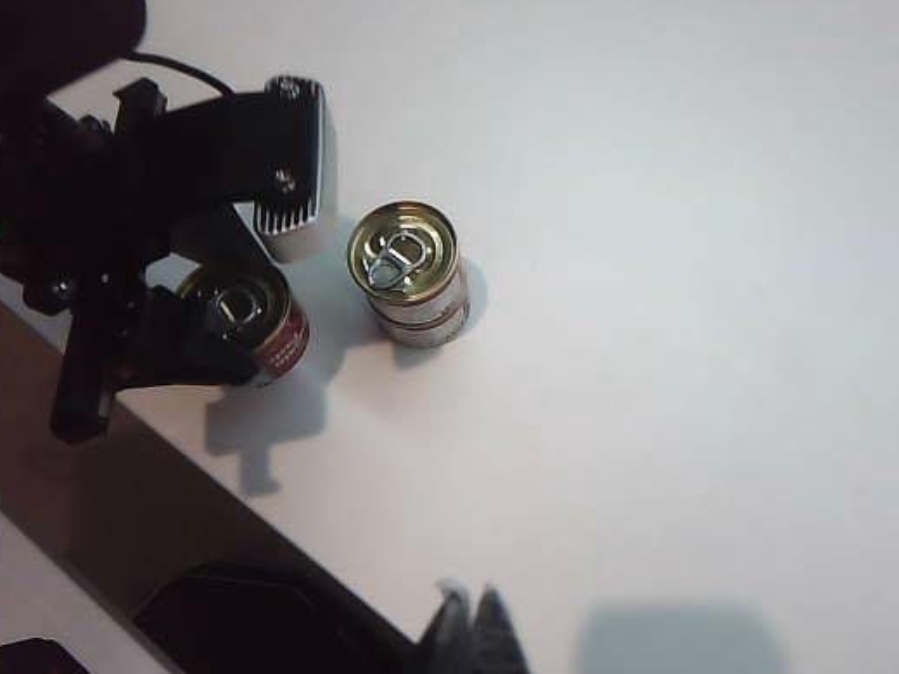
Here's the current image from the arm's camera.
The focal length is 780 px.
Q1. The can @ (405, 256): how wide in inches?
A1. 1.9 inches

